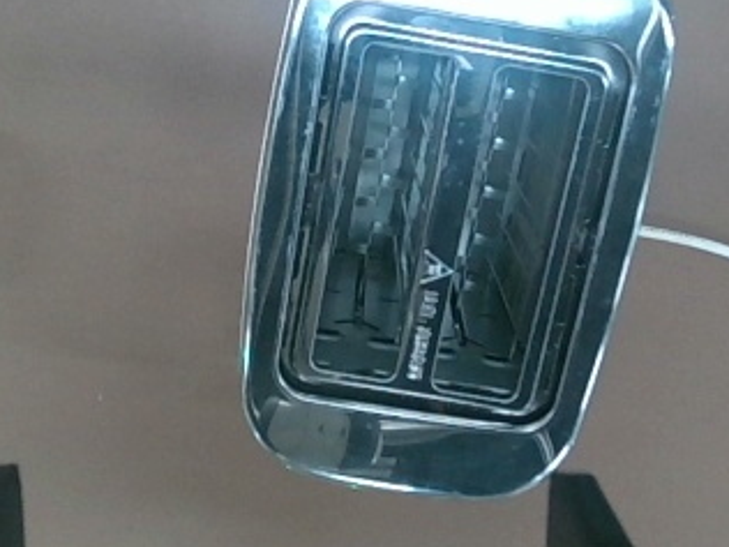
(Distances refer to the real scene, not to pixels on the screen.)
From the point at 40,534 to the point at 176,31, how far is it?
359 mm

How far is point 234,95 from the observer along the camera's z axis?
20.72 inches

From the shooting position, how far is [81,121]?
20.97 inches

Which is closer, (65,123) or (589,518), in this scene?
(589,518)

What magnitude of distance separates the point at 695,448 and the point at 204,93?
0.39 meters

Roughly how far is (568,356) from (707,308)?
0.752 ft

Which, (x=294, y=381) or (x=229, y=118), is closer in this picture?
(x=294, y=381)

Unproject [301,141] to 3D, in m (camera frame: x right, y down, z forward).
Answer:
(-0.025, -0.052, 0.350)

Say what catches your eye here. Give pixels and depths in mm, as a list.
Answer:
- toaster (460, 222): 362 mm

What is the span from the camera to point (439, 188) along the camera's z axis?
13.97 inches

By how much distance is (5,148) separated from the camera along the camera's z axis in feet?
1.77

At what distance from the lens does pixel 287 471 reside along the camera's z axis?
61.2 cm

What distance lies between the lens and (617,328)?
1.880ft

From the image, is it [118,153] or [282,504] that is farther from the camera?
[282,504]

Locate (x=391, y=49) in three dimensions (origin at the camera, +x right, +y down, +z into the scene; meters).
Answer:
(0.010, -0.087, 0.339)

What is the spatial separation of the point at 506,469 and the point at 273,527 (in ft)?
0.89

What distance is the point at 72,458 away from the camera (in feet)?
2.00

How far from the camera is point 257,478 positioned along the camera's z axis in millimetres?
614
